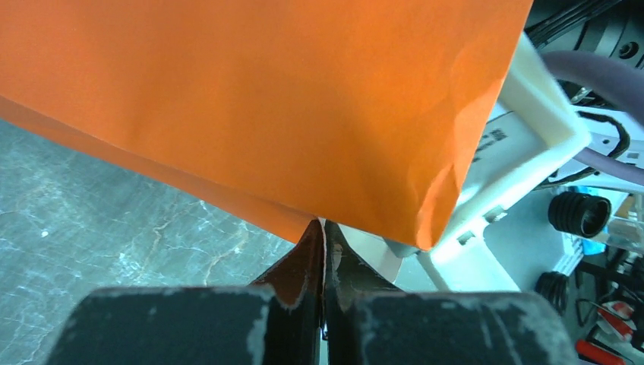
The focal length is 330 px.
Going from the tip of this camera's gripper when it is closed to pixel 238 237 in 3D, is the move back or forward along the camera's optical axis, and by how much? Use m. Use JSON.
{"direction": "forward", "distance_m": 0.200}

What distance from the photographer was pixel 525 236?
0.667 metres

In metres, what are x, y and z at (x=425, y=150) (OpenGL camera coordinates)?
(0.025, 0.009, -0.085)

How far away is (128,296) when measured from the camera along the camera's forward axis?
0.108ft

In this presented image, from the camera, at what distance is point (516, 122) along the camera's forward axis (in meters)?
0.085

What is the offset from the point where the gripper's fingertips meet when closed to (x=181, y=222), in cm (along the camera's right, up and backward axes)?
(-13.9, -1.9, -16.6)

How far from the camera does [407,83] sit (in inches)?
3.37

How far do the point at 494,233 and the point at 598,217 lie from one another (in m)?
0.268

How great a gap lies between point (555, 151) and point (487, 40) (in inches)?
1.28

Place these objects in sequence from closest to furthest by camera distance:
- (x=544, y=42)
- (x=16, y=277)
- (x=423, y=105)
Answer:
(x=423, y=105), (x=544, y=42), (x=16, y=277)

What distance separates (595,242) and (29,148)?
1083mm

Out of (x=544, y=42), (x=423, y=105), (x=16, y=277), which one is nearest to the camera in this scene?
(x=423, y=105)

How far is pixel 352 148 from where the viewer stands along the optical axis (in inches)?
3.55

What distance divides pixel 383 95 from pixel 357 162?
1.9 centimetres

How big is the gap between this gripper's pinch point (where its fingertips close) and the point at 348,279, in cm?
6.9

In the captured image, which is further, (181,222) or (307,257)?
(181,222)

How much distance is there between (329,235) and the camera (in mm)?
121

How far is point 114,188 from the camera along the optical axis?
281mm

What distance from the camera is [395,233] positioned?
0.292 feet

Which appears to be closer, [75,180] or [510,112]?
[510,112]

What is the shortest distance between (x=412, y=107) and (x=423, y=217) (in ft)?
0.094

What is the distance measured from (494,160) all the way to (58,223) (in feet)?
1.050

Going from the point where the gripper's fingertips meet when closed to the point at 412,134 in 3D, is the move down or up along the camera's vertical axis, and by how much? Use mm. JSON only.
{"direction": "up", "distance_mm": 31}

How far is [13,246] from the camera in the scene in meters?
0.252

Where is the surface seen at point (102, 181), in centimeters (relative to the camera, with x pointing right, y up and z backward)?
(-19.0, 0.2, -27.6)

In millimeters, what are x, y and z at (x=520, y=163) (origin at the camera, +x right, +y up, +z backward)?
(49, 5, -83)

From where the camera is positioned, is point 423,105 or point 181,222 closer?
point 423,105
